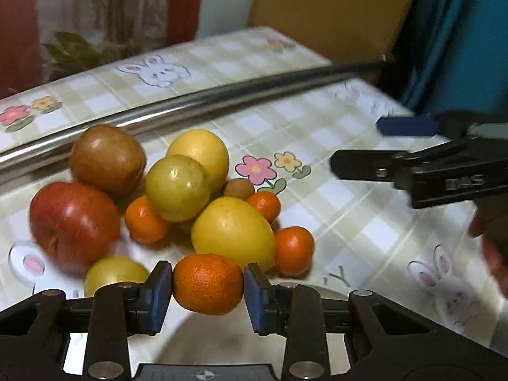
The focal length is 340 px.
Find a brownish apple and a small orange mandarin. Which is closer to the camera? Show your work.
Brownish apple: pixel (107, 159), depth ≈ 24.6 cm
Small orange mandarin: pixel (208, 284), depth ≈ 14.3 cm
Depths: 14.3 < 24.6
Closer: small orange mandarin
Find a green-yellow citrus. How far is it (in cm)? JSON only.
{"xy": [178, 188], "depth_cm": 22.6}
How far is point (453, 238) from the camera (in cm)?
31.2
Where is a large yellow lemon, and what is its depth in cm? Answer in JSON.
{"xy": [233, 232], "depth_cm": 22.3}
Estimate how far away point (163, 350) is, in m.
0.199
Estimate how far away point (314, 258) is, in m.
0.275
